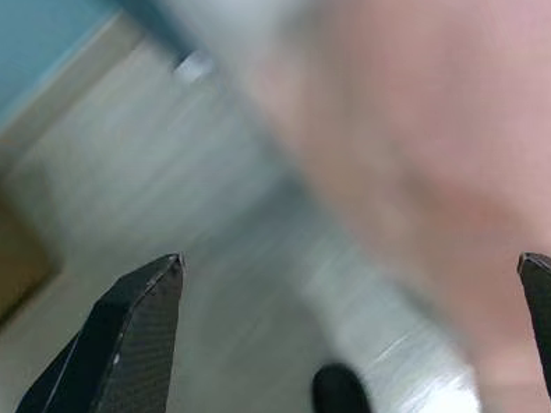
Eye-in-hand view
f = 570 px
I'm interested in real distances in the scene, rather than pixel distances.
distance the point at (x=98, y=403) and the point at (x=4, y=321)
Answer:
843 millimeters
Which is closest to the camera between the point at (x=29, y=293) and the point at (x=103, y=332)?
Answer:
the point at (x=103, y=332)
what depth is the point at (x=53, y=120) at
Answer:
847 millimeters
Please report the distance between the lens and the point at (x=4, y=321).
Answer:
821 millimeters
Is it the point at (x=313, y=355) or the point at (x=98, y=403) that's closer to the camera?
Answer:
the point at (x=98, y=403)
